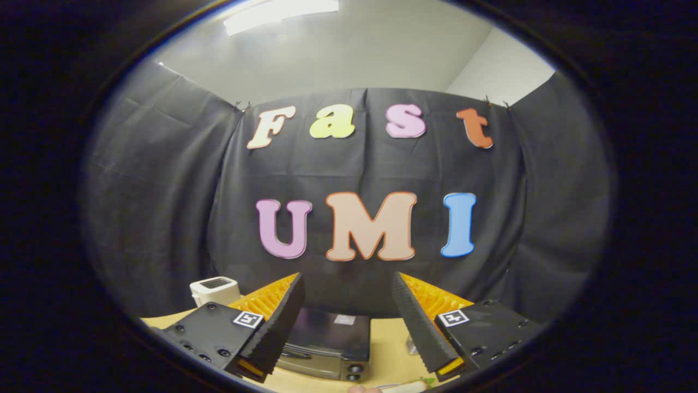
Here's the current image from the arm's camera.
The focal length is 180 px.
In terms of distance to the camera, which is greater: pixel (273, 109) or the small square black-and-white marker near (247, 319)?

pixel (273, 109)

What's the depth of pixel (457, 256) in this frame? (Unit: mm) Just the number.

655

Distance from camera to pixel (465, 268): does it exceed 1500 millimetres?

No

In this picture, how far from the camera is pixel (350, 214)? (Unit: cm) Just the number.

72.6

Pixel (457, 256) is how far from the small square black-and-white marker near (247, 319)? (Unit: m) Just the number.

0.807

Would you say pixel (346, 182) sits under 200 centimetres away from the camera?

Yes

